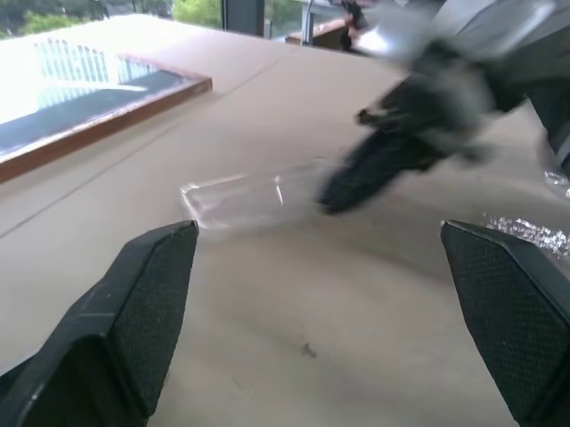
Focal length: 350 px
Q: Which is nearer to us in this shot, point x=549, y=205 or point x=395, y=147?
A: point x=395, y=147
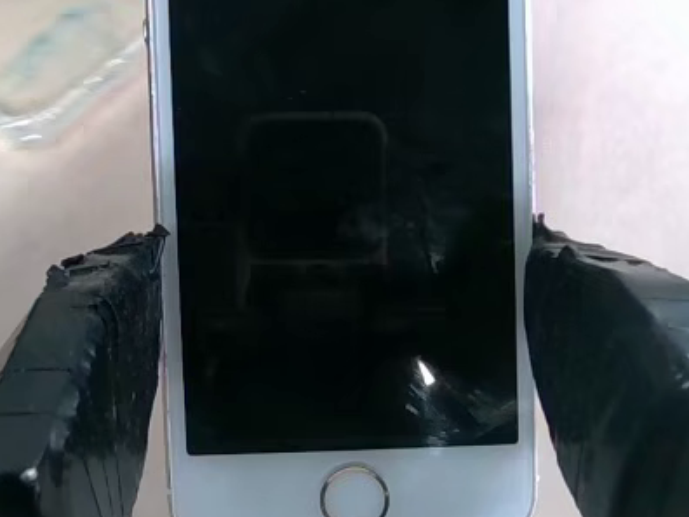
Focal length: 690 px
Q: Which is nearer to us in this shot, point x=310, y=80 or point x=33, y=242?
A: point x=310, y=80
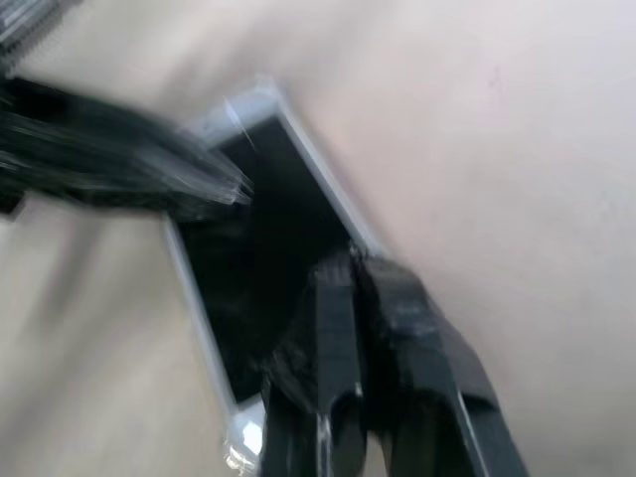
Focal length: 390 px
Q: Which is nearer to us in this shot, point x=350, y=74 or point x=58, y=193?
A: point x=58, y=193
